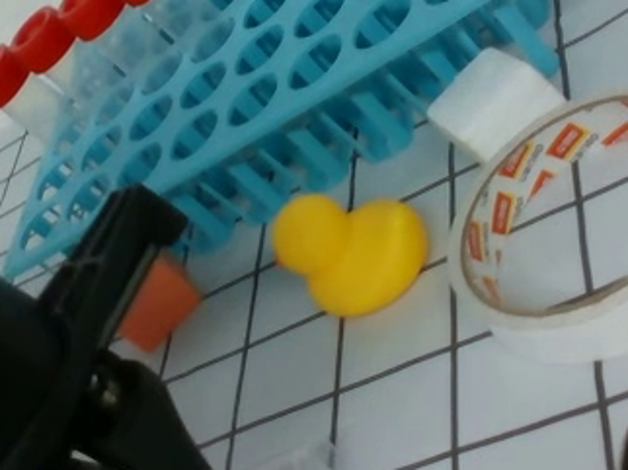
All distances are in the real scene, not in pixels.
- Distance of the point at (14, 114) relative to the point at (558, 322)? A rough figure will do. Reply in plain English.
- Just about 31 cm.
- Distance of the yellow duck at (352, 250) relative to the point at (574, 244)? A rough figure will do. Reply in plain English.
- Just about 8 cm.
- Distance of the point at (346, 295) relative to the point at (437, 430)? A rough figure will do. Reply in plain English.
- Just about 6 cm.
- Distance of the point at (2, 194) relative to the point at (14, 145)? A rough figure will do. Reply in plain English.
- Just about 5 cm.
